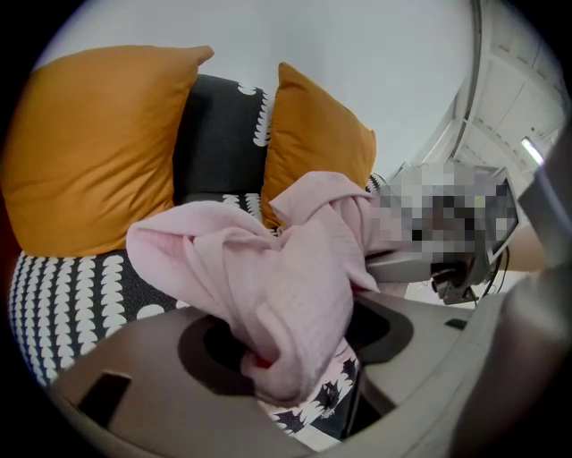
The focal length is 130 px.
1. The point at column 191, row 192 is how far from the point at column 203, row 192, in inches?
From the point at column 203, row 192 to the point at column 191, row 192 it is 1.2 in.
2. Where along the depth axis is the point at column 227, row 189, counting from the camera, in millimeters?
From where the picture was taken, the point at column 227, row 189 is about 356 mm away.
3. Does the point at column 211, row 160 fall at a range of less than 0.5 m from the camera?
Yes.
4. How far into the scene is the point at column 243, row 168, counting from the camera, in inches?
In camera coordinates, the point at column 243, row 168 has a depth of 13.4 in.
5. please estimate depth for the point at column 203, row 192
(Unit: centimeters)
From where the picture was taken, the point at column 203, row 192 is about 32.8 cm away.
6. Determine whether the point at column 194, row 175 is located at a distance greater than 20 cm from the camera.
Yes.
